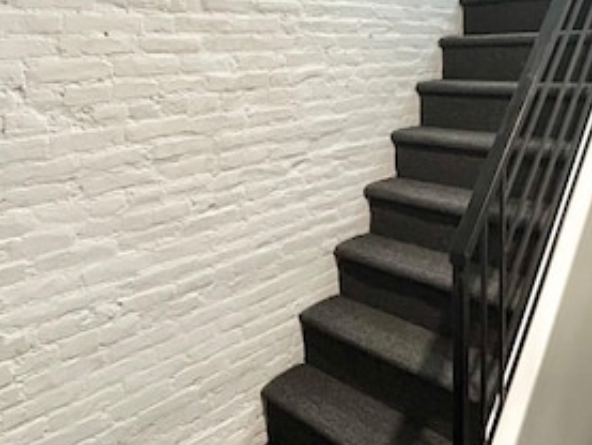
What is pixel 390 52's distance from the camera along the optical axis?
2287 millimetres

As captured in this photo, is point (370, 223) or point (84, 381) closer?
point (84, 381)

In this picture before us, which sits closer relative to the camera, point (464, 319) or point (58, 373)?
point (464, 319)

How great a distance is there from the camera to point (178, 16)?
163cm

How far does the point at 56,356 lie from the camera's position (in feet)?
5.45

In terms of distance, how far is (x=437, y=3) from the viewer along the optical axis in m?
2.42

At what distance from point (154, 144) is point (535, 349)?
4.16 ft

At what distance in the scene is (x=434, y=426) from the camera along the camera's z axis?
1832 mm

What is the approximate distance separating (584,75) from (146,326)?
5.52ft

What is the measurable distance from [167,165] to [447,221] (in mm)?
1043

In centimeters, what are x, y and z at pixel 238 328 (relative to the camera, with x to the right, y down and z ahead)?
(-19, 34, 206)

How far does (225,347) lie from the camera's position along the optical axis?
2.04m

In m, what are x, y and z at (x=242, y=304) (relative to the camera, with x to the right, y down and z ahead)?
(-0.17, 0.26, 2.06)

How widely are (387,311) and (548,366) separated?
2.13 ft

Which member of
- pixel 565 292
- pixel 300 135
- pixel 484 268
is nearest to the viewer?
pixel 484 268

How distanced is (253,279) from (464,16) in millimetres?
1669

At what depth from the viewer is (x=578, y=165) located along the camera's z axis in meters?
1.79

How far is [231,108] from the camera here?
1832 millimetres

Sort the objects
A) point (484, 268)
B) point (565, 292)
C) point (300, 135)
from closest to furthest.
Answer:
point (484, 268) < point (565, 292) < point (300, 135)

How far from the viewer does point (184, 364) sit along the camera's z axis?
1.95 meters

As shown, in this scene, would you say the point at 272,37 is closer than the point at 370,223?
Yes

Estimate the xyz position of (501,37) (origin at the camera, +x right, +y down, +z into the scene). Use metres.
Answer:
(0.93, -0.84, 2.26)

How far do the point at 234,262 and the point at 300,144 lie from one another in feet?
1.60
